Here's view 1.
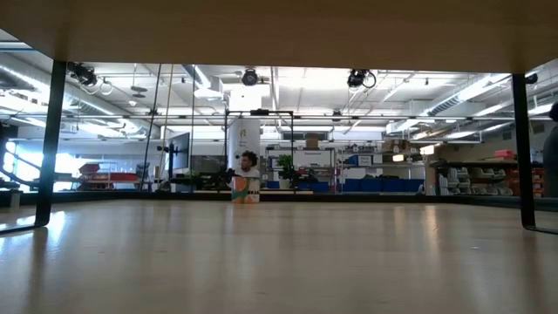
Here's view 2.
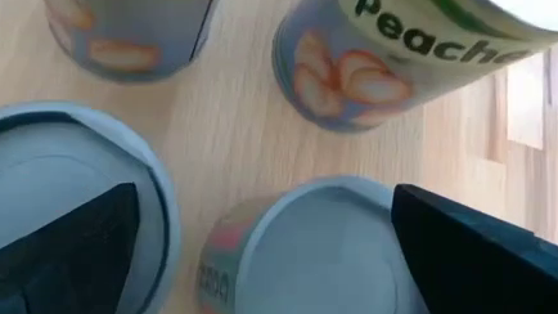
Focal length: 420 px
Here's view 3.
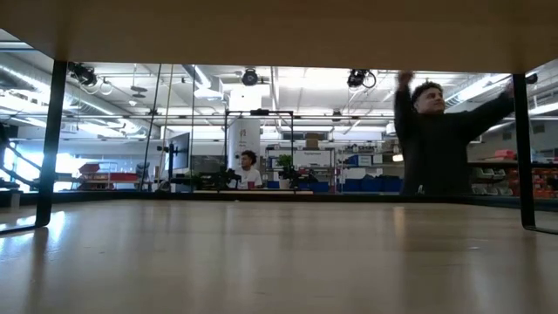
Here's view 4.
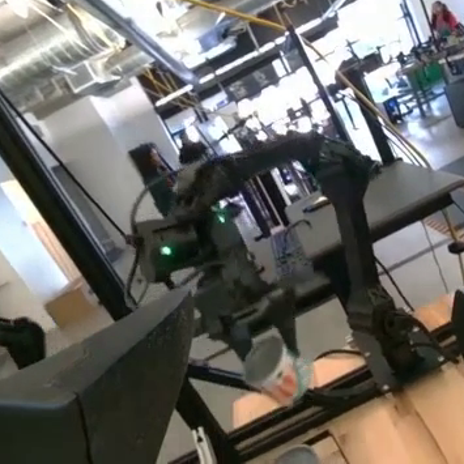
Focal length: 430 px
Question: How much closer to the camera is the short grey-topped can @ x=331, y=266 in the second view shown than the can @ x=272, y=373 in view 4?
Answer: 38.9 cm

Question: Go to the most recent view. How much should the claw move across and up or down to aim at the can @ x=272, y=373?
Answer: left by 3.1 cm; down by 27.5 cm

